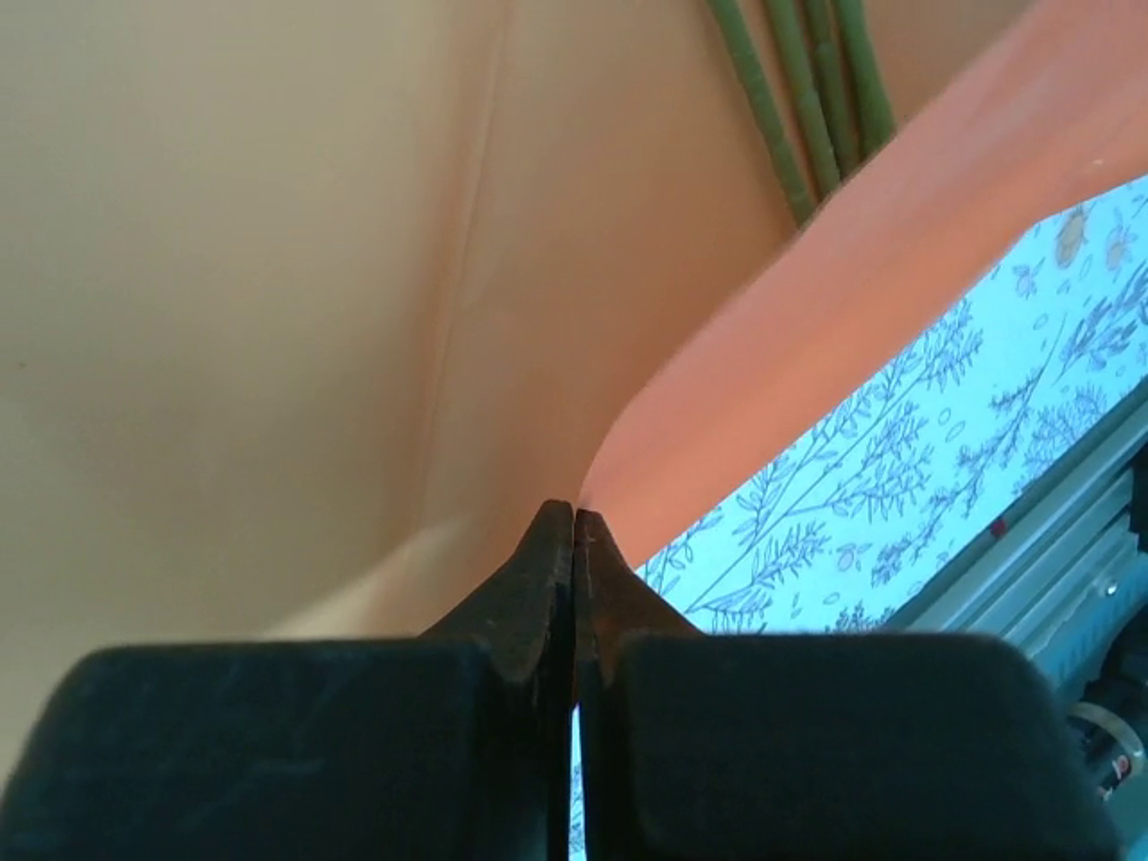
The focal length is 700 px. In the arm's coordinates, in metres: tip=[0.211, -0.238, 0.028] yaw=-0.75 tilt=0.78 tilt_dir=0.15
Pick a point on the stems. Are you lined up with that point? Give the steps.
Stems: pixel (809, 90)
Going straight down, the gripper lands at: (532, 493)
Gap right in the picture ~ 0.075 m
Gap up in the picture ~ 0.091 m
Picture right, in the arm's axes = (cos(yaw), sin(yaw)) = (cos(-0.75), sin(-0.75)) = (0.732, -0.682)
Picture up, in the arm's axes = (-sin(yaw), cos(yaw)) = (0.682, 0.732)
Move = gap right * picture right + gap up * picture up = 0.075 * (0.732, -0.682) + 0.091 * (0.682, 0.732) = (0.117, 0.015) m
Target = tip + move = (0.211, -0.238) + (0.117, 0.015) = (0.328, -0.223) m
Length of the move = sqrt(0.117**2 + 0.015**2) = 0.118 m
Lined up (within 0.02 m)? 0.118 >= 0.02, so no
